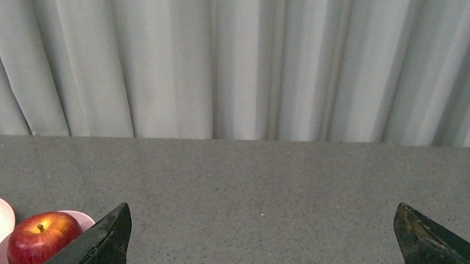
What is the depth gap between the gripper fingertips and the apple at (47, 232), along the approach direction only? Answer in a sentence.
Depth-wise, along the approach, the apple at (47, 232) lies in front of the fingers by 0.181 meters.
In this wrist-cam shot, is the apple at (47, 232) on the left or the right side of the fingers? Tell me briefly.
The apple at (47, 232) lies to the gripper's left.
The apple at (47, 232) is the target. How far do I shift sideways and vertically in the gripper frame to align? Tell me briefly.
Move 0.216 meters to the left and 0.201 meters down.
